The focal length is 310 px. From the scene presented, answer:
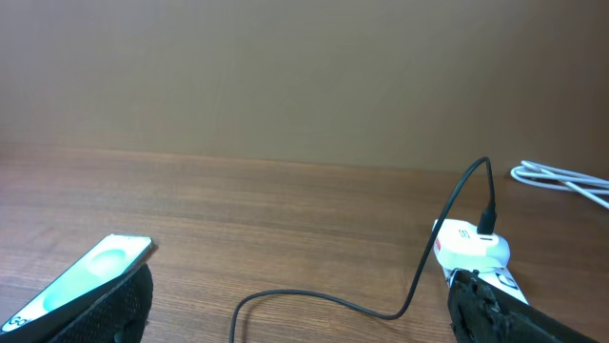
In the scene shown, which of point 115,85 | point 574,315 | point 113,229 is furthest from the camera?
point 115,85

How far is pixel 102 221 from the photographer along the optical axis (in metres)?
0.450

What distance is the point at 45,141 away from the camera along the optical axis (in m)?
0.730

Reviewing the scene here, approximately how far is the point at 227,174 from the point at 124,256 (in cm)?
25.8

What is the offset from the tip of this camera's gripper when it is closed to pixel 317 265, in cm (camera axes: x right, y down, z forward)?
(1.9, 7.9, 27.8)

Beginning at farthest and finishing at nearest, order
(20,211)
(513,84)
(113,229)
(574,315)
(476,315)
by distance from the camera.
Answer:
(513,84)
(20,211)
(113,229)
(574,315)
(476,315)

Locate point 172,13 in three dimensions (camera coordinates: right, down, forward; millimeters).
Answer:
(-237, -289, 564)

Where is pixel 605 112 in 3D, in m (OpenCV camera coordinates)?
(0.531, -0.101, 0.534)

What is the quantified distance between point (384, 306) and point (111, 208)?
427mm

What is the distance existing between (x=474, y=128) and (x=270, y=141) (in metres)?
0.395

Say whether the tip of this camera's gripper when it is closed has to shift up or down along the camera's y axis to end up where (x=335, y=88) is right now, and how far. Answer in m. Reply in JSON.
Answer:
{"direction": "up", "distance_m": 0.190}

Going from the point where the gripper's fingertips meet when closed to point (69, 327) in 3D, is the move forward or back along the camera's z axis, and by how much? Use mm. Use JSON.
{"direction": "back", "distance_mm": 33}

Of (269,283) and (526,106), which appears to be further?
(526,106)

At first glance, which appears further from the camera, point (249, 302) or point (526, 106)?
point (526, 106)

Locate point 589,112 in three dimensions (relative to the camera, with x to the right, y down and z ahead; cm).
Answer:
(50.6, -10.1, 53.8)

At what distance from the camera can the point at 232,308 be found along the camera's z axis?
1.033 ft

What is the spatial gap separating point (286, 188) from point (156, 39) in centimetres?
38.1

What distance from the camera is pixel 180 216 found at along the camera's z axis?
0.465 m

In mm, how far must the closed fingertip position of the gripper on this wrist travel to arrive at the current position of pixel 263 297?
256

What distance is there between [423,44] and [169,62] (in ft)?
1.560

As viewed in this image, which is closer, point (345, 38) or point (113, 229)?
point (113, 229)

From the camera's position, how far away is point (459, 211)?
0.484 m

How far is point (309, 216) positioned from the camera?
0.468 metres

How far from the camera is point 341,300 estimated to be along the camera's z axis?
324 millimetres

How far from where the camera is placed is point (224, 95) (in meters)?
0.618

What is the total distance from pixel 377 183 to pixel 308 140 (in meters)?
0.163

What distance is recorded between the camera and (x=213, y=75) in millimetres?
603
